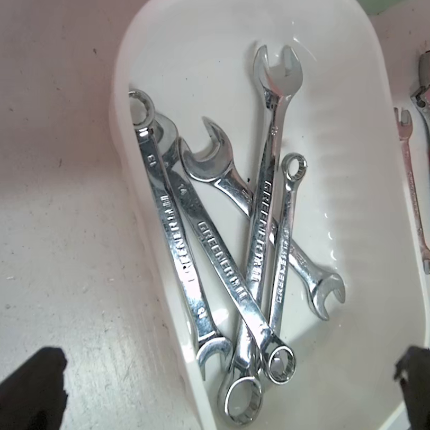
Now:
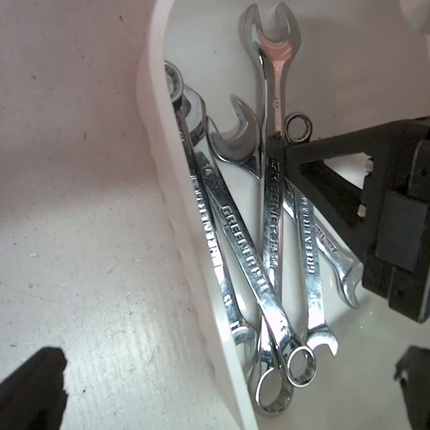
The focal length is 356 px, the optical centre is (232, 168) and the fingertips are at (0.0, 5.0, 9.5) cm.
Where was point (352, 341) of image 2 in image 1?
[321, 351]
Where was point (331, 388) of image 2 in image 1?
[297, 398]
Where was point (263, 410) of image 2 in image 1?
[232, 421]
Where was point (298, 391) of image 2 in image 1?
[269, 399]
